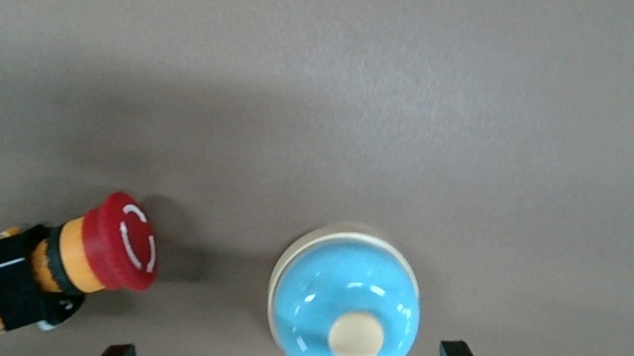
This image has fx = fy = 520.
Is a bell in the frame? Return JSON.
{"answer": true}
